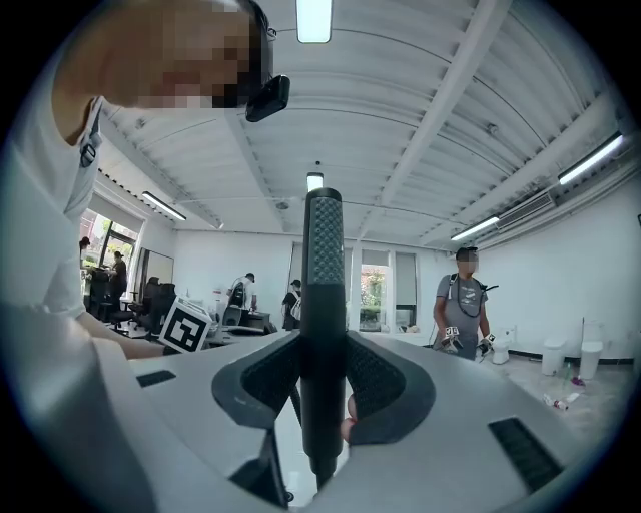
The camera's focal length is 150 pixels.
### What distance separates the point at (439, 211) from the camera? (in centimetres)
About 244.1 cm.

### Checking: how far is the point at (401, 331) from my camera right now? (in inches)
The point at (401, 331) sits about 138.8 in away.

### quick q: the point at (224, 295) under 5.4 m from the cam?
yes

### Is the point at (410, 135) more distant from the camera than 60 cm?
yes

